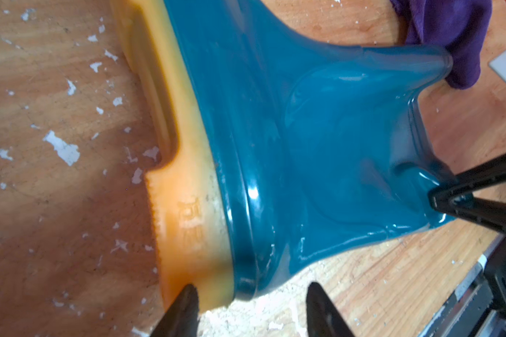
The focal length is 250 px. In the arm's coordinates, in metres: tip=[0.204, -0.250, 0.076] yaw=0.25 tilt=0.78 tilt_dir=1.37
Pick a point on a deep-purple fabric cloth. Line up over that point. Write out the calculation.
Deep-purple fabric cloth: at (441, 0)
Going straight down, the gripper lands at: (235, 287)
Error right in the picture ≈ 0.218 m
Error up in the picture ≈ 0.224 m
Picture right, in the arm's axes = (cos(yaw), sin(yaw)) = (cos(0.25), sin(0.25)) = (0.969, 0.247)
Picture up, in the arm's axes = (-sin(yaw), cos(yaw)) = (-0.247, 0.969)
Move = error right × picture right + error up × picture up = 0.218 × (0.969, 0.247) + 0.224 × (-0.247, 0.969) = (0.156, 0.271) m
Goal = tip + move = (0.204, -0.250) + (0.156, 0.271) = (0.360, 0.021) m
Length of the move = √(0.156² + 0.271²) = 0.313 m
Lined up before the move (within 0.02 m)? 0.313 ≥ 0.02, so no
